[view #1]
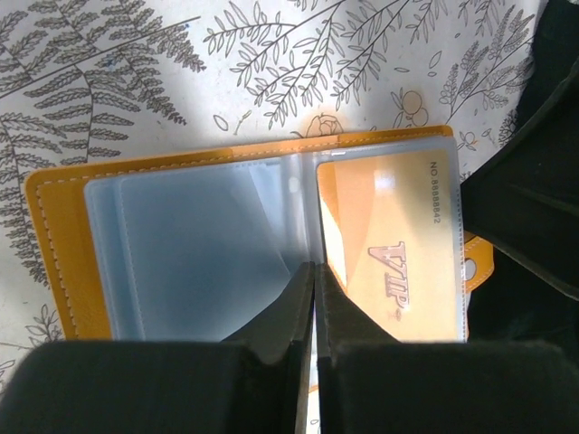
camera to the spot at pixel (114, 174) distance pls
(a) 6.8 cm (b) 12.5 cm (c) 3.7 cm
b
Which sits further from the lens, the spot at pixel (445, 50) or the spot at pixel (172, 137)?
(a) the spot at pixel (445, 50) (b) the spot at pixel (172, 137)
a
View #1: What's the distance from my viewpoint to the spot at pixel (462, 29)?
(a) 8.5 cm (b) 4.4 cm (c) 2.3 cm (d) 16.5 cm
d
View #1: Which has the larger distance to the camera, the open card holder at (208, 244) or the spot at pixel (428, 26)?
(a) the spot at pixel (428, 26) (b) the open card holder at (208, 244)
a
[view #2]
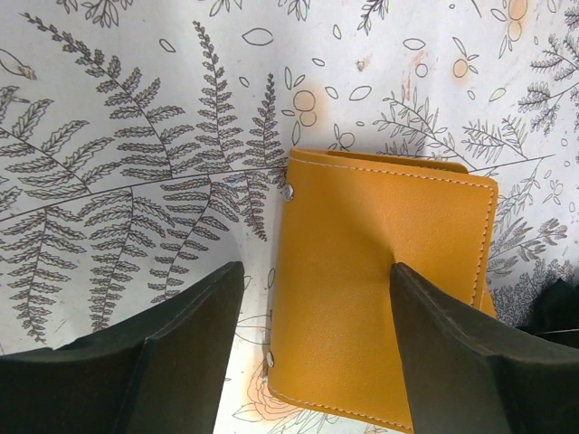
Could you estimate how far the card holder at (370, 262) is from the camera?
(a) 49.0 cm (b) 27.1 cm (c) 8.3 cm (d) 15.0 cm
d
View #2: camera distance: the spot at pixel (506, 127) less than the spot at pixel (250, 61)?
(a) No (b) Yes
a
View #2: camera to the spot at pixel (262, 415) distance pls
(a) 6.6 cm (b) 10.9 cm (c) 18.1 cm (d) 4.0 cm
c
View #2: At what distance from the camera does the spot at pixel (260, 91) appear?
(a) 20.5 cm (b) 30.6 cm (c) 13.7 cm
c
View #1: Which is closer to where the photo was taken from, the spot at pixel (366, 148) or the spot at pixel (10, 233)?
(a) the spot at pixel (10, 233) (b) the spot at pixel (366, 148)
a
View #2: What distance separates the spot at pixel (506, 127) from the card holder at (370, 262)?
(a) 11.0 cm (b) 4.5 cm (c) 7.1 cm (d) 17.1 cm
a
